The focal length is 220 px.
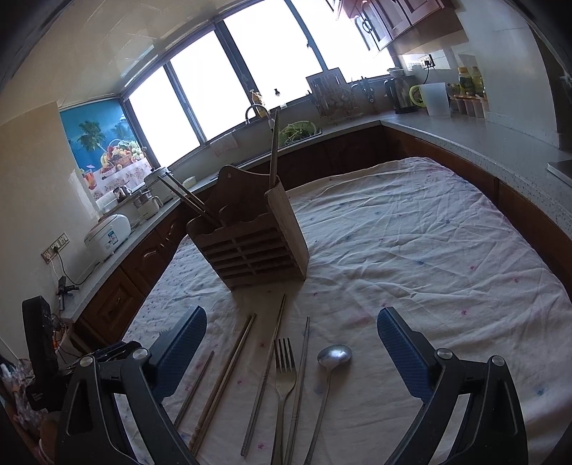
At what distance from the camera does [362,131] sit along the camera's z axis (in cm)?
105.3

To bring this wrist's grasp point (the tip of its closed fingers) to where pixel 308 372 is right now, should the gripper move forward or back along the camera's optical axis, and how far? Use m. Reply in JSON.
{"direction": "forward", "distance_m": 0.069}

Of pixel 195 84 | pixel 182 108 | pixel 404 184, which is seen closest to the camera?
pixel 404 184

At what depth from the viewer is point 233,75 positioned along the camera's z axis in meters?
1.496

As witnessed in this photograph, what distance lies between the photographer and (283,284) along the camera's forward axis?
33.0cm

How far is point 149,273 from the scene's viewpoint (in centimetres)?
107.0

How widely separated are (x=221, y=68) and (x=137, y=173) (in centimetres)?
132.2

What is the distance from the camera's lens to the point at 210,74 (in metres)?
1.490

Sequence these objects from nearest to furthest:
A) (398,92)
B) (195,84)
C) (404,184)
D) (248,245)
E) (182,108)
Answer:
(248,245) → (404,184) → (398,92) → (195,84) → (182,108)

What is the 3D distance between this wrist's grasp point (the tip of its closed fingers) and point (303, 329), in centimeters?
13.6

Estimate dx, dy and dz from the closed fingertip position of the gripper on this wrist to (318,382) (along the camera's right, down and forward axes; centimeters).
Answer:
(2.6, 9.8, 5.6)

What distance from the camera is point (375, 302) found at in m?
0.237

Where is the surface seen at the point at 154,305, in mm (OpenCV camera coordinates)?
(-322, 142, 434)

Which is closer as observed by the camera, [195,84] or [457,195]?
[457,195]

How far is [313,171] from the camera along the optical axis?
1239 millimetres

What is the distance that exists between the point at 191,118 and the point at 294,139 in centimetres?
119.6

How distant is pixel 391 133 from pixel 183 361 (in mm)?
1159

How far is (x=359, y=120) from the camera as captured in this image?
1159 millimetres

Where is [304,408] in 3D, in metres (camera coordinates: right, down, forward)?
(0.013, 0.154, 0.167)

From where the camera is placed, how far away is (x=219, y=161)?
179.2 centimetres

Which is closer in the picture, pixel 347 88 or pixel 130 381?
pixel 130 381

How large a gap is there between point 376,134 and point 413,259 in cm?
105.9

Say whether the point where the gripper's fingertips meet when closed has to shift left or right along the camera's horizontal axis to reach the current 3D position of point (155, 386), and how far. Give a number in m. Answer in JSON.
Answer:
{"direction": "left", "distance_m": 0.052}

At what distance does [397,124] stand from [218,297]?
3.060ft

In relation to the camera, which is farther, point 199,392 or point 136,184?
point 136,184

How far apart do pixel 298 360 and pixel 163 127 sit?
2.490 meters

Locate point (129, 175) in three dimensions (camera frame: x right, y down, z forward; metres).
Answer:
(-1.585, -0.685, 1.662)
